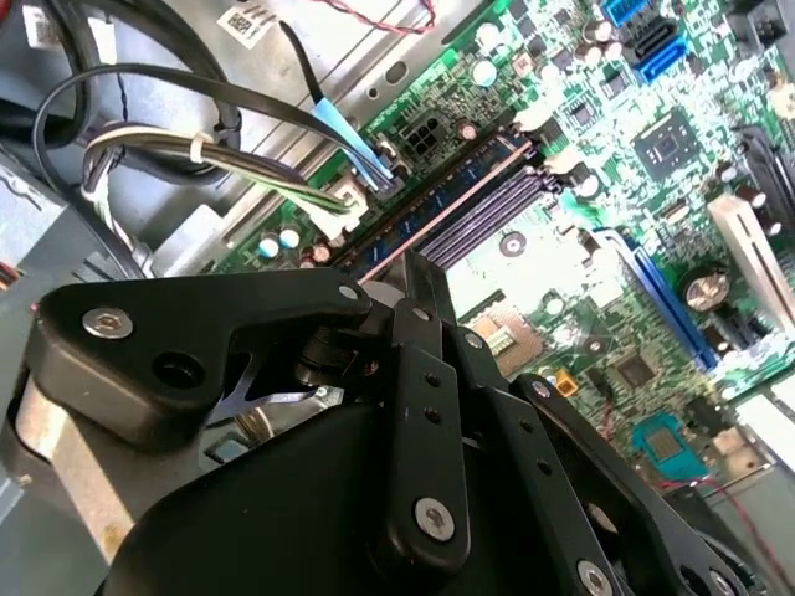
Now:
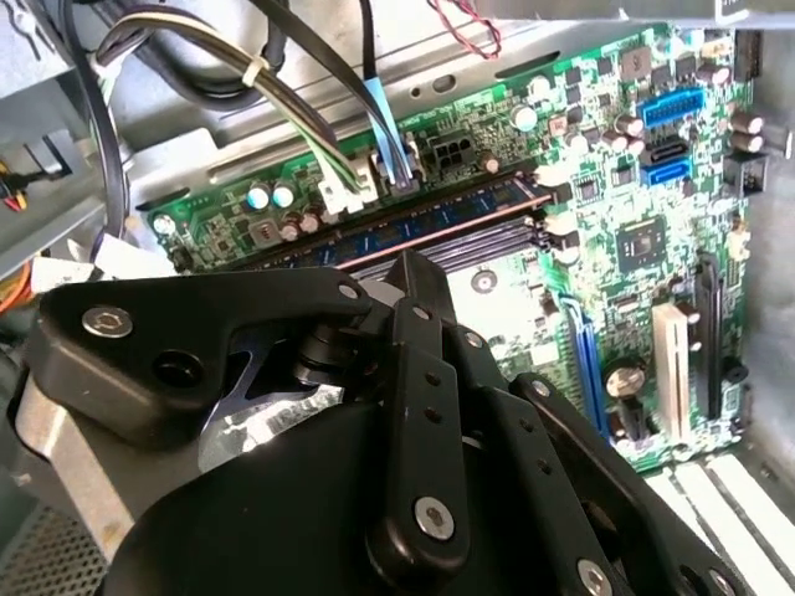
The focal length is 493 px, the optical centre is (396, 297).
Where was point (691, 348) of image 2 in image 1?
[769, 232]
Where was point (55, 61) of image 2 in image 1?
[51, 206]
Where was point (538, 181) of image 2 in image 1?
[521, 129]
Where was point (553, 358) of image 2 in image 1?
[617, 294]
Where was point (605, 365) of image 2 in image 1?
[678, 282]
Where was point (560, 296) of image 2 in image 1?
[596, 231]
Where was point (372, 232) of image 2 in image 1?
[379, 240]
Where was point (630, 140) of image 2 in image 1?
[604, 47]
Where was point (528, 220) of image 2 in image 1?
[529, 169]
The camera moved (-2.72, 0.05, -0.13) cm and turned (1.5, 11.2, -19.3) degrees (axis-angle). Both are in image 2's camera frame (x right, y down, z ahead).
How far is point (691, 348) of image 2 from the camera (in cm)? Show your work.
In image 1: (769, 232)
Lens distortion: small
Corrected for the turn = (769, 232) rotated by (-1.5, -11.2, 19.3) degrees = (635, 349)
Shift in x = 635 − 691 = -56 px
Pixels from centre = 635 − 396 = 239 px
Depth = (focal length × move right − pixels from centre × move ahead) / shift = (493 × (-2.72) − 239 × (-0.13)) / (-56) = (-1340.96 − (-31.07)) / (-56) = -1309.89 / (-56) = 23.4 cm
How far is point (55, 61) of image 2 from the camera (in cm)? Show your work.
In image 1: (51, 206)
Lens distortion: small
Corrected for the turn = (51, 206) rotated by (-1.5, -11.2, 19.3) degrees = (-52, 61)
Shift in x = -52 − 55 = -107 px
Pixels from centre = -52 − 396 = -448 px
Depth = (focal length × move right − pixels from centre × move ahead) / shift = (493 × (-2.72) − (-448) × (-0.13)) / (-107) = (-1340.96 − 58.24) / (-107) = -1399.2 / (-107) = 13.1 cm
